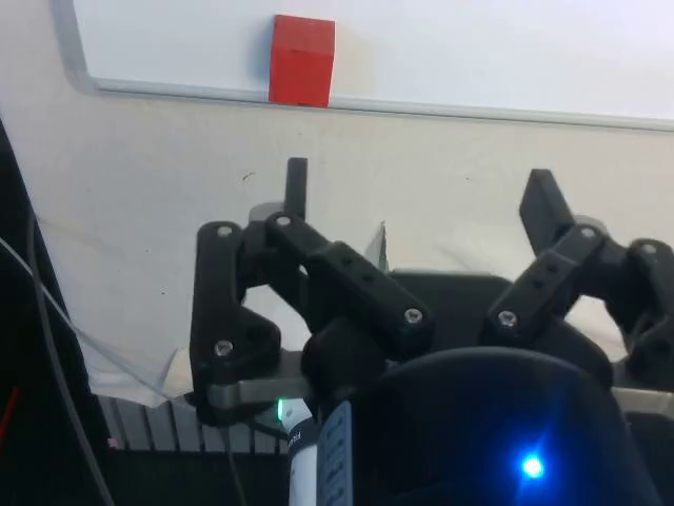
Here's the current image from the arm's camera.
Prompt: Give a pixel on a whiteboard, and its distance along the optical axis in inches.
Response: (474, 42), 21 inches

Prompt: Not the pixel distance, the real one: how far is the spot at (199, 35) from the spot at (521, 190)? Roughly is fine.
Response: 14 inches

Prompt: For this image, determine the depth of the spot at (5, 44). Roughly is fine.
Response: 21 inches

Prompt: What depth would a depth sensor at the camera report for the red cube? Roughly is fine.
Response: 19 inches

